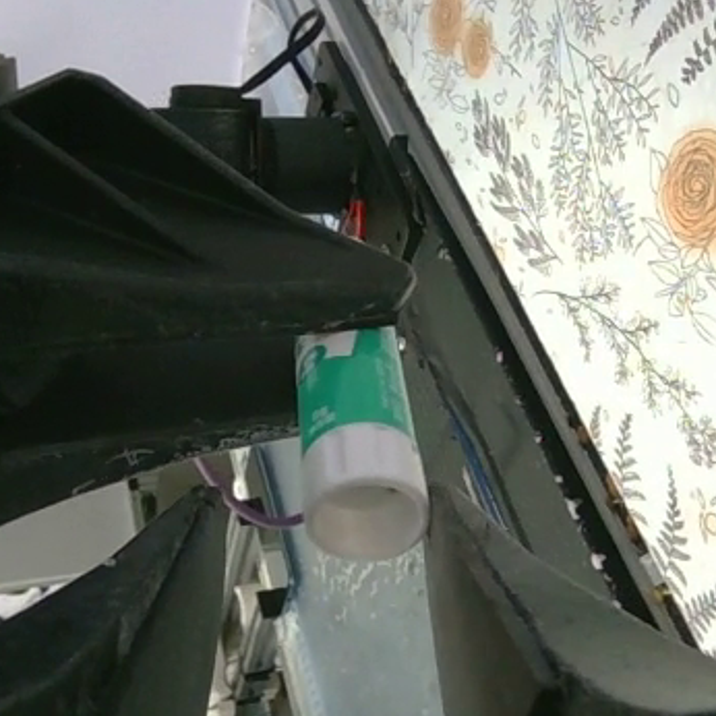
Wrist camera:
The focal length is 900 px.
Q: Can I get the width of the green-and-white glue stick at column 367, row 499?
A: 18 mm
